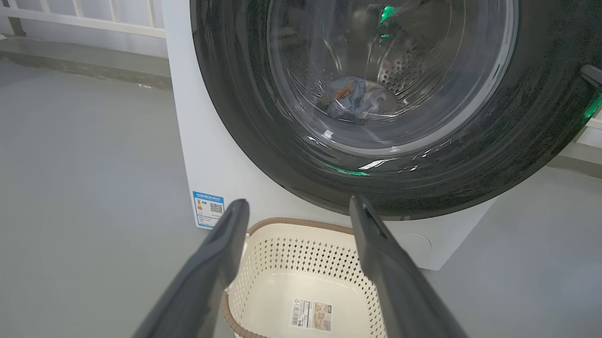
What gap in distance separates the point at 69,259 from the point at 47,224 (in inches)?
4.74

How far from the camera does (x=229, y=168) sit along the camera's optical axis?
47.7 cm

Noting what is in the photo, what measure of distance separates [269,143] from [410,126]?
0.224 metres

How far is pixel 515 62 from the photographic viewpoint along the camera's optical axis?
11.59 inches

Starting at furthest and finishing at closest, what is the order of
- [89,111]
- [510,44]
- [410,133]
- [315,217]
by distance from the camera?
[89,111]
[315,217]
[410,133]
[510,44]

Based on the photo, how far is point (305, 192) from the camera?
1.420 ft

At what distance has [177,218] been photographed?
0.625m

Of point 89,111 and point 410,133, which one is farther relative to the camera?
point 89,111

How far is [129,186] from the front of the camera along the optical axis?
2.219 ft

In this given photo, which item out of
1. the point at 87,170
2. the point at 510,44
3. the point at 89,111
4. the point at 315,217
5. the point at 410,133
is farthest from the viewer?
the point at 89,111

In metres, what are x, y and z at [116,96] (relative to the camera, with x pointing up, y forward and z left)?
(0.291, 1.019, 0.736)

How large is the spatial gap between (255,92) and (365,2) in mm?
193

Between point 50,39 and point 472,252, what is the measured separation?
1.859 metres

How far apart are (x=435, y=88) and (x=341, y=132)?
155mm

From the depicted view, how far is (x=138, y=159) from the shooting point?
2.482 feet

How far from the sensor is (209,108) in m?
0.410

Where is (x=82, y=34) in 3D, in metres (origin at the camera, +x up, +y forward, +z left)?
(0.598, 1.097, 0.968)

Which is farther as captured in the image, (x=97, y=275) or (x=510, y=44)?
(x=97, y=275)

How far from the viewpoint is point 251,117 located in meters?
0.380

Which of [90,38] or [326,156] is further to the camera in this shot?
[90,38]

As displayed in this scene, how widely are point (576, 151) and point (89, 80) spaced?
2258mm

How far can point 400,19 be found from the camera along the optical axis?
33.2 centimetres

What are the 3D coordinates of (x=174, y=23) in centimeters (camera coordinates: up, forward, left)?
(19.7, 34.0, 17.1)
